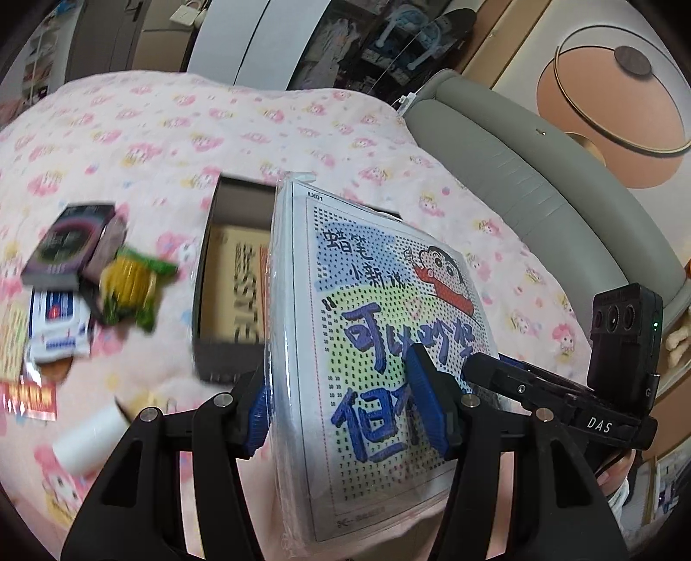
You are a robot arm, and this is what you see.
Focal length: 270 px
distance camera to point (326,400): 94 millimeters
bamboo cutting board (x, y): not found
